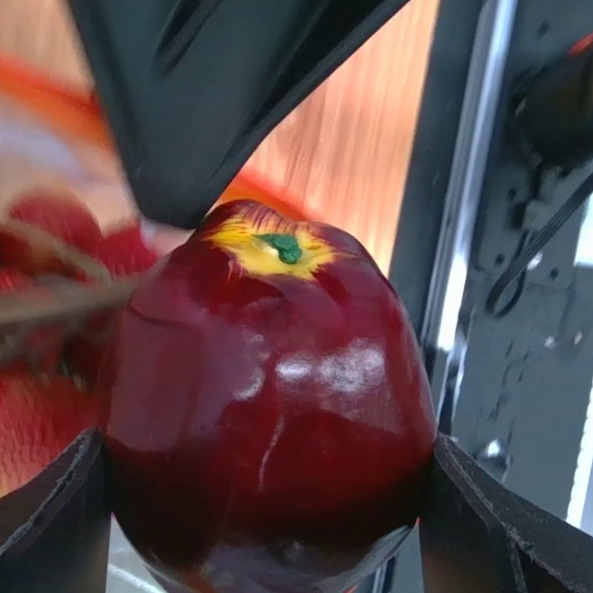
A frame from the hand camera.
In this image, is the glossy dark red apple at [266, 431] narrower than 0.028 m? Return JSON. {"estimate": false}
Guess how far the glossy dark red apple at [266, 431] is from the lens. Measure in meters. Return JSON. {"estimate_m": 0.111}
